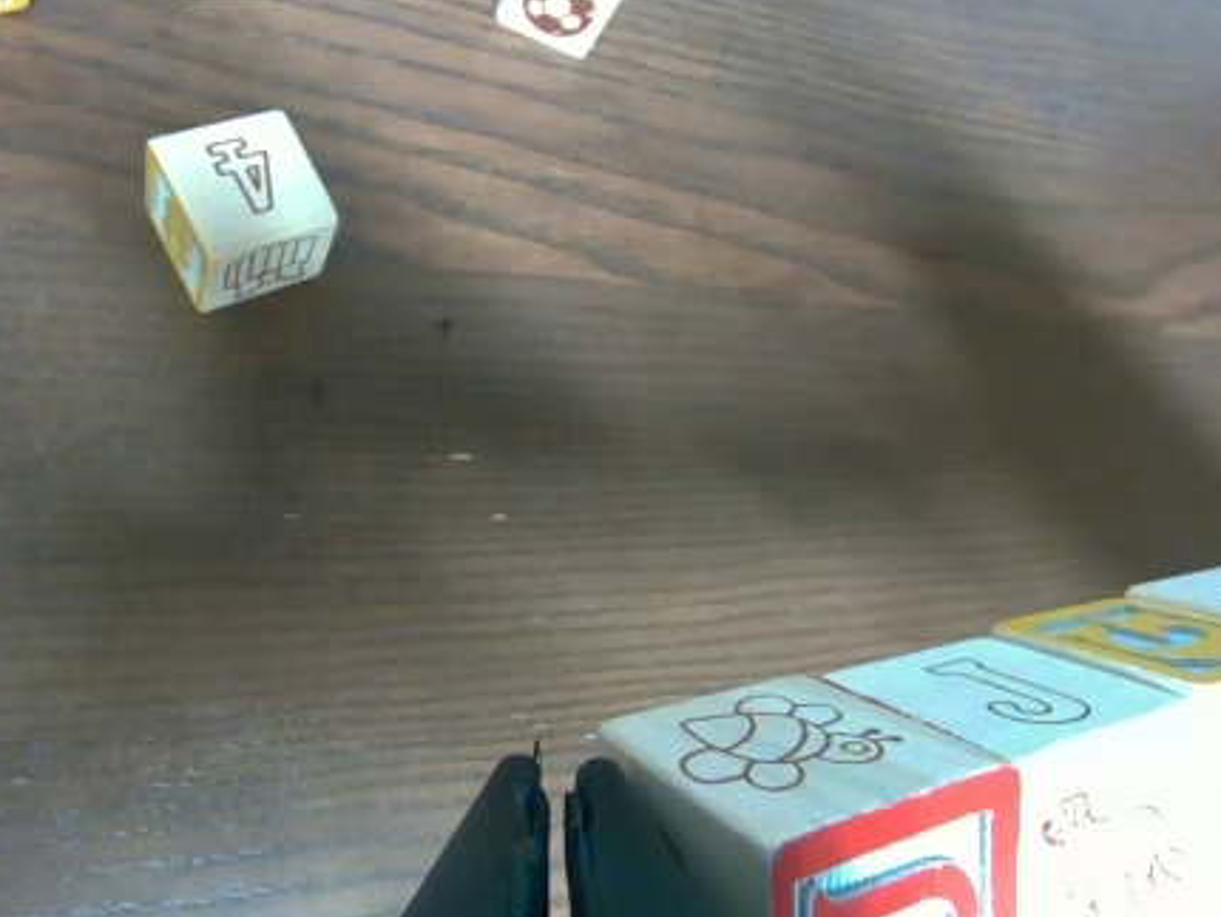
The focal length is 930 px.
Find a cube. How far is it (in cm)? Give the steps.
Location: (237, 197)
Edges: (213, 126), (268, 290)
Size in the image = sqrt((268 - 213)**2 + (290 - 126)**2) = 173 px
True size ~ 3.6 cm
Depth = focal length * true size / size in the image = 930 * 3.6 / 173 = 19.4 cm
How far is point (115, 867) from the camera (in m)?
0.178
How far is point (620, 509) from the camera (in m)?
0.244
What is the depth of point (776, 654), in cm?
25.2
